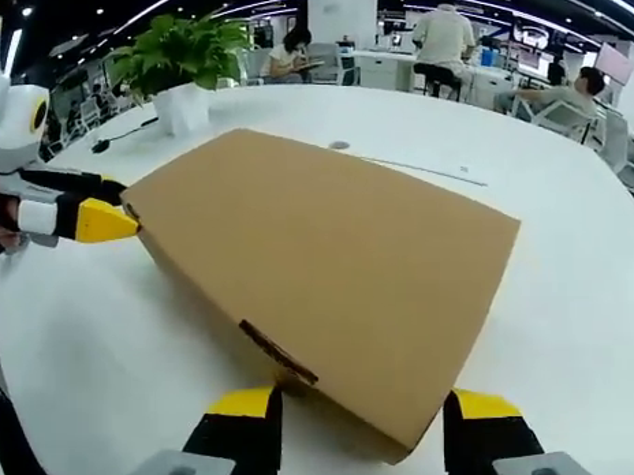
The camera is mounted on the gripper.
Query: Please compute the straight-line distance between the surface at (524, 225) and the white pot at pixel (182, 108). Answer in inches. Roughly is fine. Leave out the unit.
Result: 29
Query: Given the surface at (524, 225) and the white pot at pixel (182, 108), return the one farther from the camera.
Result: white pot at pixel (182, 108)
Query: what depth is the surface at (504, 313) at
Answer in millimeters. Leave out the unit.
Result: 210
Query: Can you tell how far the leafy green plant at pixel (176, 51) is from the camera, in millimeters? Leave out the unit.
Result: 495
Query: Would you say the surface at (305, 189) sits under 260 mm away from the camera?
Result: yes
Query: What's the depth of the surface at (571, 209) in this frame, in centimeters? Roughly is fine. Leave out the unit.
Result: 34
